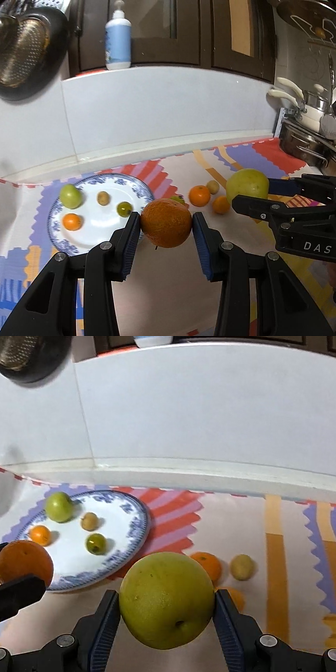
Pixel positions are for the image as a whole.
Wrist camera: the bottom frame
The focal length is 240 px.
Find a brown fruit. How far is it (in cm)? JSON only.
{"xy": [89, 521], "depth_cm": 33.4}
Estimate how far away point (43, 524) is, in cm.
36.5
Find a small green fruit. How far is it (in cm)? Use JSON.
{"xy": [95, 543], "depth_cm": 29.2}
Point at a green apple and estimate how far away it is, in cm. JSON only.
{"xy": [59, 507], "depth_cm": 34.8}
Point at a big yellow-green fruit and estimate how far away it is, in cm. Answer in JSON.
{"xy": [168, 605], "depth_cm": 9.7}
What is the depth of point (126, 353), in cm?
28.0
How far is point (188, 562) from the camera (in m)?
0.111
